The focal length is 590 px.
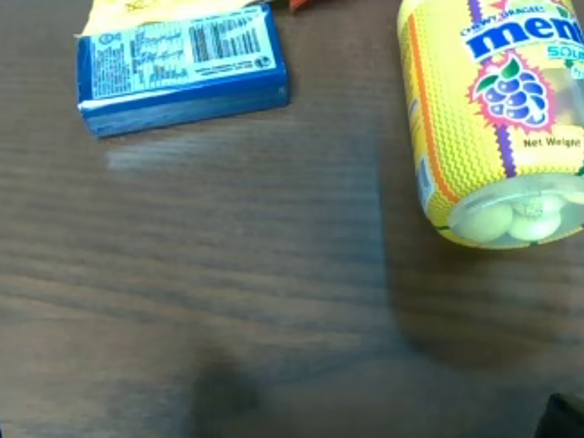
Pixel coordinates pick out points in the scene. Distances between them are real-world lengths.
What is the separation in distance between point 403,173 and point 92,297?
118mm

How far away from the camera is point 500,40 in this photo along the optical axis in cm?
16.8

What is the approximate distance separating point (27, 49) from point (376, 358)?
0.198 meters

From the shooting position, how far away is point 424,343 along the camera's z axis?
0.606 ft

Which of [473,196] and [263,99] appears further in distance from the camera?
[263,99]

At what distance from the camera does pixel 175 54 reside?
0.216 meters

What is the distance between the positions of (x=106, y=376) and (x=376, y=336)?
0.086 m

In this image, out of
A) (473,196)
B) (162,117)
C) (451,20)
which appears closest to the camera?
(473,196)

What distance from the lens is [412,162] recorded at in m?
0.216

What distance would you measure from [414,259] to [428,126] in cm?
4.7

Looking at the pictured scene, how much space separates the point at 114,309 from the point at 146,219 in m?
0.035

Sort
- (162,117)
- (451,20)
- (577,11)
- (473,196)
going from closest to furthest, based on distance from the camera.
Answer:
(473,196), (451,20), (162,117), (577,11)

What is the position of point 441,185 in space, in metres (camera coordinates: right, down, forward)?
(0.041, -0.009, 0.165)

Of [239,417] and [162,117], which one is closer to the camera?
[239,417]

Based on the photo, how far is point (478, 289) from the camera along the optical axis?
0.632 feet

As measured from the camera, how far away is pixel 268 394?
178 millimetres

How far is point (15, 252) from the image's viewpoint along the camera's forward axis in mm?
204

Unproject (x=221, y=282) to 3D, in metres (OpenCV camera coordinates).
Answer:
(-0.024, 0.021, 0.196)

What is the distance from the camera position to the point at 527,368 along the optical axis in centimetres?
18.1

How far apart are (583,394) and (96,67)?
0.196 m

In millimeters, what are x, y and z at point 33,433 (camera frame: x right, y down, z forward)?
(-79, 66, 174)

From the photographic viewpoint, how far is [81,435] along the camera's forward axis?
0.174 metres

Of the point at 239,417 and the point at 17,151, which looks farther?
the point at 17,151
